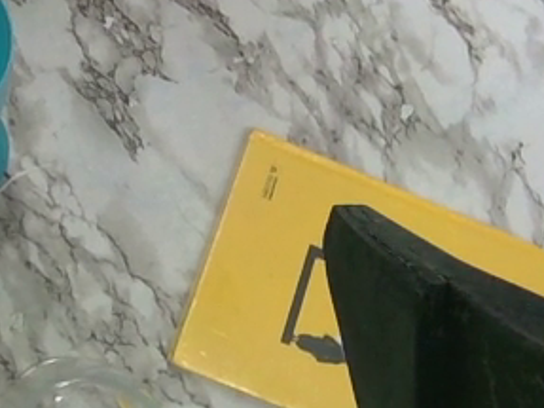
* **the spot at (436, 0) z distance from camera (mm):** 540
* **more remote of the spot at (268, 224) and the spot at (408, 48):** spot at (408, 48)
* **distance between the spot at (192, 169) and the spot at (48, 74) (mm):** 107
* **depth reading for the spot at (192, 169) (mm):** 459
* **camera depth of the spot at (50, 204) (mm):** 428
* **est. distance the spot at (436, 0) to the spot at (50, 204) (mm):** 306
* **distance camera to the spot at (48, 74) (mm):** 441
